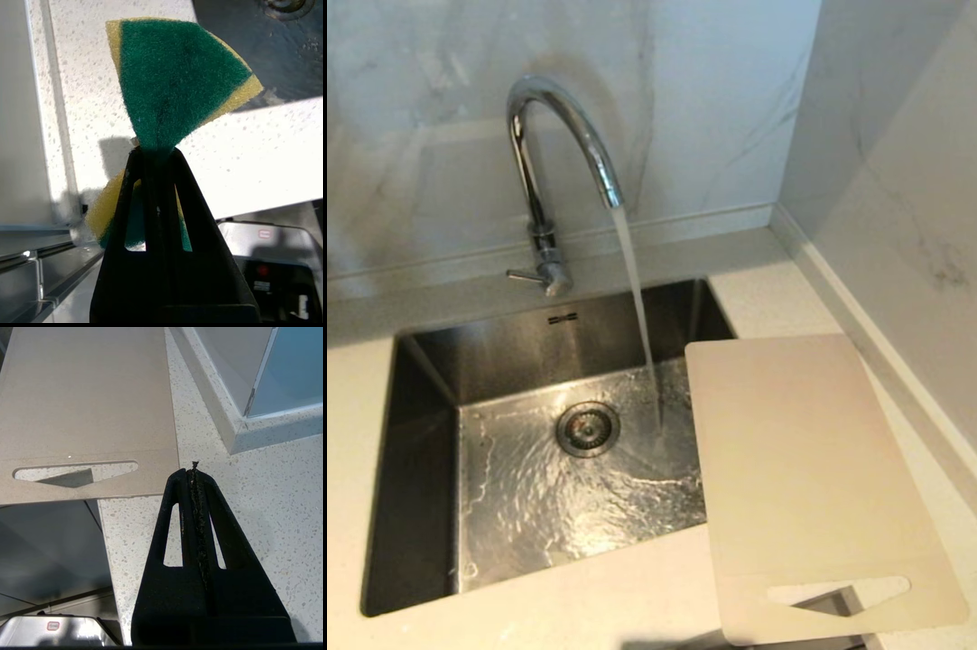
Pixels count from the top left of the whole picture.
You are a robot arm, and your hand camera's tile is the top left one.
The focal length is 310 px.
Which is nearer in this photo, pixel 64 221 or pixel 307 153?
pixel 64 221

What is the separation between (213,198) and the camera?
30.2 cm

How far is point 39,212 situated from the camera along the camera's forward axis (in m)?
0.216

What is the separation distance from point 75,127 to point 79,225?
0.328 feet

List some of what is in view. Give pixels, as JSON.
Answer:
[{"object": "green-and-yellow sponge", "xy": [175, 82]}]

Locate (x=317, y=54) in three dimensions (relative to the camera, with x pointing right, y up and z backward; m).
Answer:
(0.286, 0.197, -0.612)

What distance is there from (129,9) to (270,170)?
0.759 feet

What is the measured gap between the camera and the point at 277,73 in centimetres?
59.9

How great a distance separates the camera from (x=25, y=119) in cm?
22.5

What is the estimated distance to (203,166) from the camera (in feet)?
1.014

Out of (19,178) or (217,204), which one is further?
(217,204)

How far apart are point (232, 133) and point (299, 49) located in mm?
389

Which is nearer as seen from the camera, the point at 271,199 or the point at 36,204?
the point at 36,204

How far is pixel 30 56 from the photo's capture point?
274 mm

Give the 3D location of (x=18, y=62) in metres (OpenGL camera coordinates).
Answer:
(-0.112, 0.077, -0.233)

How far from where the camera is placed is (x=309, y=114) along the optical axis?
1.092 feet

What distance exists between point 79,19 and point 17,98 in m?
0.166

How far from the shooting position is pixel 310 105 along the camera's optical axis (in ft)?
1.099
